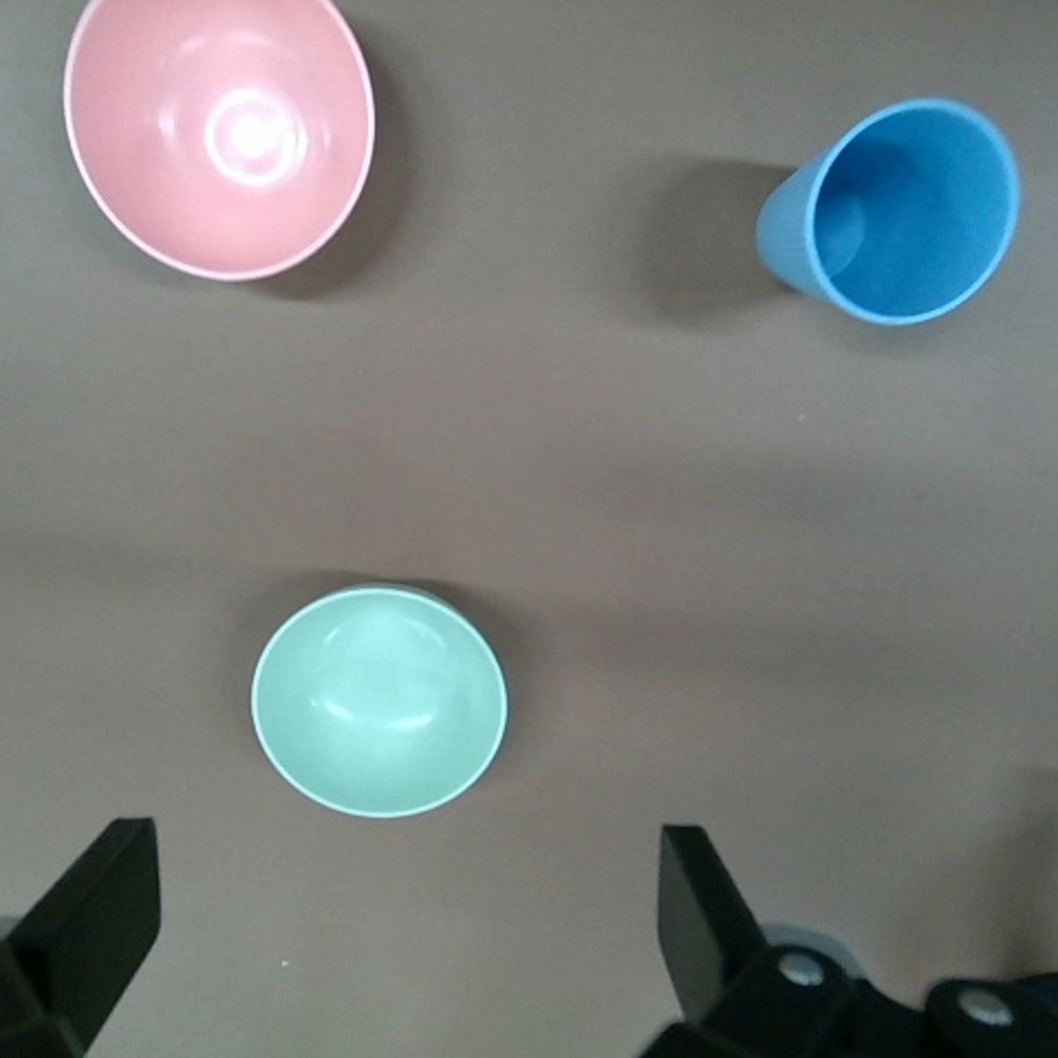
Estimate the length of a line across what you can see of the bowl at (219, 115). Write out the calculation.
True span ~ 13.2 cm
Opposite edges: (69, 139), (371, 139)
Apparent span = 371 - 69 = 302 px
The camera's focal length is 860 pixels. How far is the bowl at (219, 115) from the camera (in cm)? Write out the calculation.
Depth = focal length * true span / apparent span = 860 * 13.2 / 302 = 37.6 cm
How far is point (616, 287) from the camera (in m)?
0.440
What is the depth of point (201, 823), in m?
0.534
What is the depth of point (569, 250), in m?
0.435
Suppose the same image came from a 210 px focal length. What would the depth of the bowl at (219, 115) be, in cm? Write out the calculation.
Depth = focal length * true span / apparent span = 210 * 13.2 / 302 = 9.2 cm
